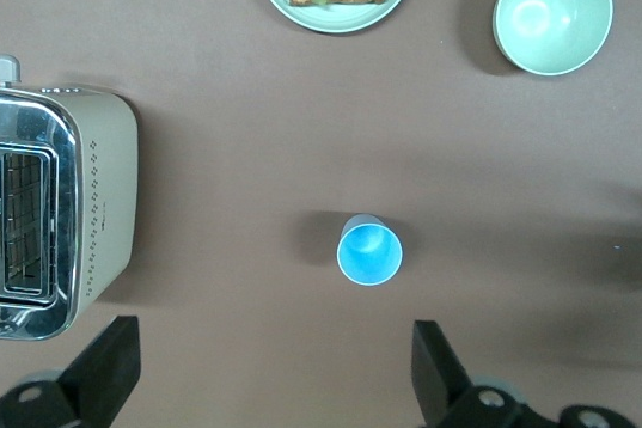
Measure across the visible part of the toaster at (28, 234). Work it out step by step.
Real span ≈ 25.3 cm
Edges: (28, 87), (28, 338)
Apparent span = 338 - 87 = 251 px
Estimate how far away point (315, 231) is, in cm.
63.0
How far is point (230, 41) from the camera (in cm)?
58.4
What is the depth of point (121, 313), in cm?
64.9
